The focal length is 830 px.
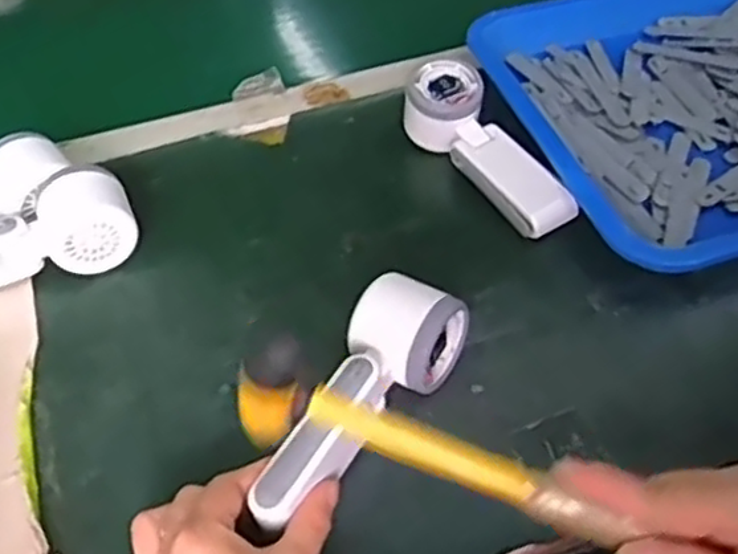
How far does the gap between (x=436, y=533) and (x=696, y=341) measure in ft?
0.655

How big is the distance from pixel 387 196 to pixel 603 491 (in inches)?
13.17

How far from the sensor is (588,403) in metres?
0.488

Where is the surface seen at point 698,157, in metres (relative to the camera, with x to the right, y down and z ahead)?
(0.256, -0.093, 0.630)

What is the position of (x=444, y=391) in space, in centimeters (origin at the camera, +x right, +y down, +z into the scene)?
(4.6, 6.8, 49.8)

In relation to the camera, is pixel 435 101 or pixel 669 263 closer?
pixel 669 263

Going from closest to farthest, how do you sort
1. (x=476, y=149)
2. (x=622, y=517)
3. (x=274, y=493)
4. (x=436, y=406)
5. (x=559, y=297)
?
(x=622, y=517) → (x=274, y=493) → (x=436, y=406) → (x=559, y=297) → (x=476, y=149)

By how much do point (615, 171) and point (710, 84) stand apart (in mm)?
148

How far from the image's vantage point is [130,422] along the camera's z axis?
506 millimetres

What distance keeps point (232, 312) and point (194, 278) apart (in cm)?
4.2

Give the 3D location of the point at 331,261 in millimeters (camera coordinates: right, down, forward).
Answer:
(-25, -11, 582)

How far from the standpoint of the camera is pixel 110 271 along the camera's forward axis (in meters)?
0.581

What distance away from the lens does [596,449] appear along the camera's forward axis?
1.544 feet

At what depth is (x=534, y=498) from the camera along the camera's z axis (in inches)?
13.82

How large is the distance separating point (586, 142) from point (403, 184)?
0.473 feet

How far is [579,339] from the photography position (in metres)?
0.516

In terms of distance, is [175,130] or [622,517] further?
[175,130]

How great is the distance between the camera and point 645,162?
609 mm

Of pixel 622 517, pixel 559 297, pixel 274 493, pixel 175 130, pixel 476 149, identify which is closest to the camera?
pixel 622 517

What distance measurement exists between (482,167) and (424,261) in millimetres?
85

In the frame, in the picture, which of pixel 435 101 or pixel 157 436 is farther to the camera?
pixel 435 101

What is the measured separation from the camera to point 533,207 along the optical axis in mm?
578

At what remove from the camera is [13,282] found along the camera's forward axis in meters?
0.578
